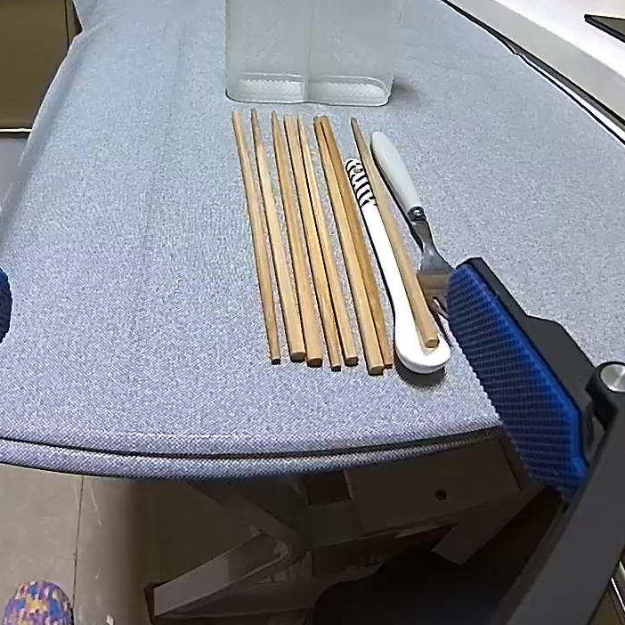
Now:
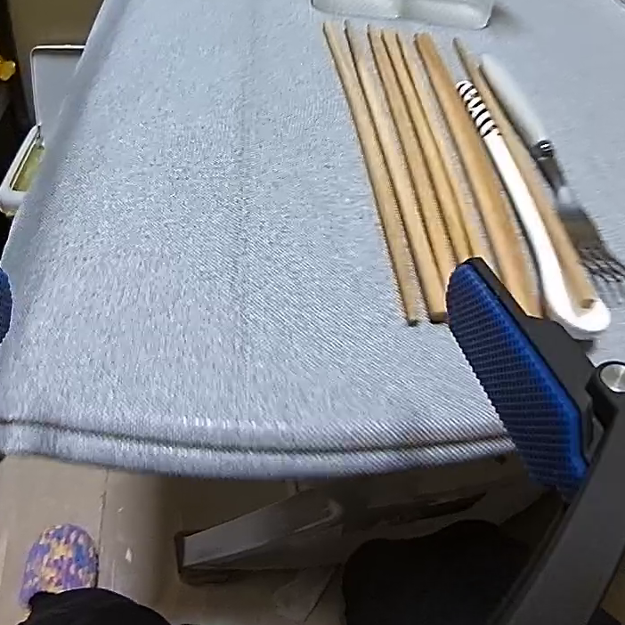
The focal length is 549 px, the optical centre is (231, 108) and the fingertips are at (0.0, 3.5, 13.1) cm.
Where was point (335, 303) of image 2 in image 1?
[212, 346]
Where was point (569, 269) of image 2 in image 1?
[420, 317]
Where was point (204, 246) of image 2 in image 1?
[111, 304]
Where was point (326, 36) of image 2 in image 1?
[233, 124]
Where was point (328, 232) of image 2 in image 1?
[213, 292]
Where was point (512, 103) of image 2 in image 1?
[393, 176]
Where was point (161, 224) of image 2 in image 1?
[79, 288]
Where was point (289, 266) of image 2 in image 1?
[178, 319]
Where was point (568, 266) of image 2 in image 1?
[420, 315]
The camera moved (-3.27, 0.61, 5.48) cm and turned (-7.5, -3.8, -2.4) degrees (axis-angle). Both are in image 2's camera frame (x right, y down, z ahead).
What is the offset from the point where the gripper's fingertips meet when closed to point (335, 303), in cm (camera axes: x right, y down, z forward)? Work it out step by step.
Match in image 1: (212, 346)
Lens distortion: too large to triangulate
Depth by eye ≈ 17.9 cm
Right of the camera ≈ 3.6 cm
Down from the camera ≈ 6.7 cm
From the fingertips = (right, down, depth) - fingertips = (3.6, 6.7, 17.9) - (0.0, 3.5, 13.1) = (3.6, 3.2, 4.8) cm
Between the fingers? no
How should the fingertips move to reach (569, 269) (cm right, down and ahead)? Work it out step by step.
Match in image 1: (420, 317)
Lens distortion: too large to triangulate
Depth by eye ≈ 17.5 cm
Right of the camera ≈ 13.0 cm
Down from the camera ≈ 6.2 cm
From the fingertips = (right, down, depth) - fingertips = (13.0, 6.2, 17.5) - (0.0, 3.5, 13.1) = (13.0, 2.7, 4.4) cm
Between the fingers? no
